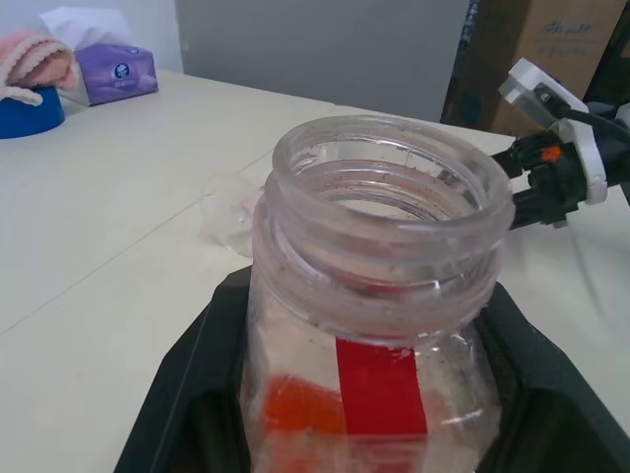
(1) For this image, determine the depth of pixel column 603, row 321.
Solution: 25.4 cm from the camera.
(2) For this image, determine the depth of pixel column 87, row 97.
Solution: 57.2 cm from the camera.
(3) For this image, determine the depth of pixel column 183, row 339.
Solution: 6.7 cm from the camera.
(4) For this image, determine the depth of pixel column 130, row 284.
Solution: 26.7 cm from the camera.
(5) For this image, determine the depth of pixel column 566, row 127.
Solution: 24.8 cm from the camera.
(6) For this image, determine the depth of pixel column 82, row 53.
Solution: 56.5 cm from the camera.
(7) Determine whether pixel column 244, row 439 is positioned at a distance of less than 10 cm from the camera. Answer yes or no.
Solution: Yes
